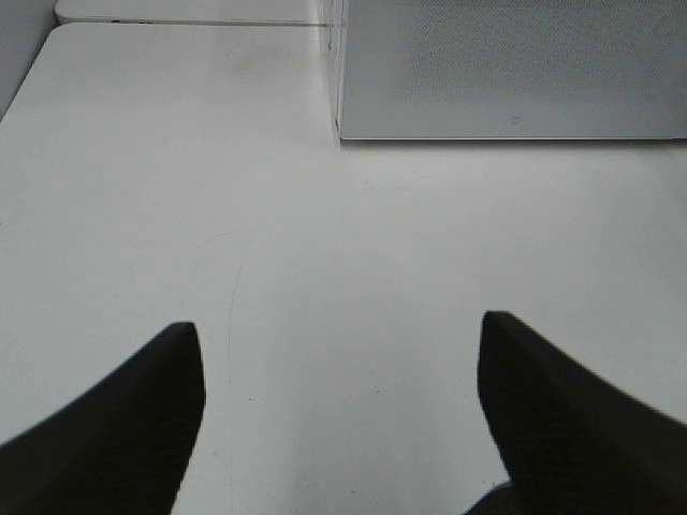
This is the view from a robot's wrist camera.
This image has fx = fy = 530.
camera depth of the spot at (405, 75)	50.2cm
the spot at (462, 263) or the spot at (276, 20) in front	the spot at (462, 263)
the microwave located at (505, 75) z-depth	51.1cm
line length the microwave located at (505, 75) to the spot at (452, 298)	22.6cm
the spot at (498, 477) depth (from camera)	35.3cm
